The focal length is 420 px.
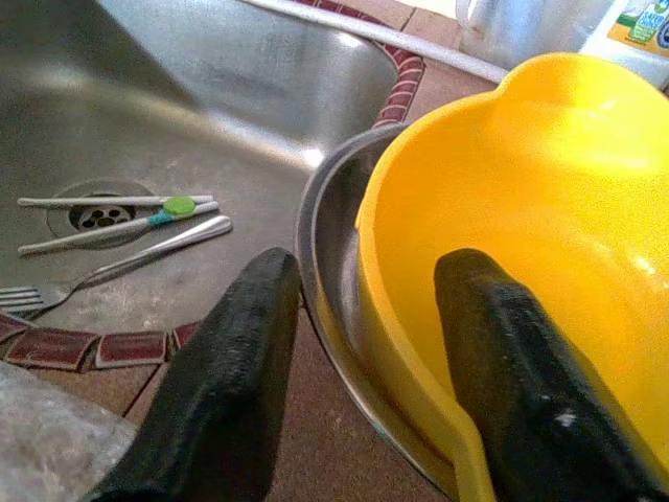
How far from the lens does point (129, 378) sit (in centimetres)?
11.2

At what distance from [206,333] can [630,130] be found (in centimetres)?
15.7

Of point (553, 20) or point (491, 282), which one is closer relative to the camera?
point (491, 282)

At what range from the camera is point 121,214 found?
1.165ft

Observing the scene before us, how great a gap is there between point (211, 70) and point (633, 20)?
33.5 centimetres

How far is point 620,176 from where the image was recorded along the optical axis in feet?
0.509

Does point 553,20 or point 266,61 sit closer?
point 553,20

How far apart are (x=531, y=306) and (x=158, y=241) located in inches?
12.76

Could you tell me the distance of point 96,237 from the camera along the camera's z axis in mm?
334

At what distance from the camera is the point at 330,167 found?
0.145m

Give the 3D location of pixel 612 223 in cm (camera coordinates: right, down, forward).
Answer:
(11.0, -1.0, 16.4)

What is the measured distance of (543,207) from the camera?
16.9 cm

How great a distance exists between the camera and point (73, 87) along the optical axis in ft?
1.384

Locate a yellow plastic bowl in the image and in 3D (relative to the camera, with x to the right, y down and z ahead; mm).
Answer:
[544, 240], at (86, -3, 171)

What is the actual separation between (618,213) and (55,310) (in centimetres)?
33.2

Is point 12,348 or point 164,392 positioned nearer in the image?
point 164,392

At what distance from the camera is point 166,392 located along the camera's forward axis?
0.060 m

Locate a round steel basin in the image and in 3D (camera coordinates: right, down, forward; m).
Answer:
(335, 315), at (0.000, 0.018, 0.115)

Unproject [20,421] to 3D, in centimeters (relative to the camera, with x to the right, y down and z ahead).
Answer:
(-6.8, 3.8, 9.1)
